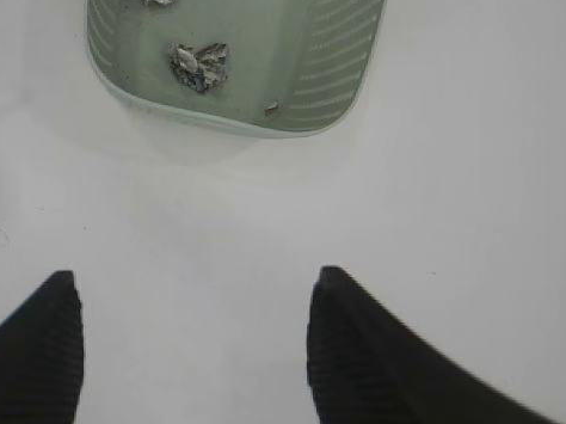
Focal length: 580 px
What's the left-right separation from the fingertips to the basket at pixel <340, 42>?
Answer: Right 0.093 m.
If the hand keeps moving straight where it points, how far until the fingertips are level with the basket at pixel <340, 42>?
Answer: 0.249 m.
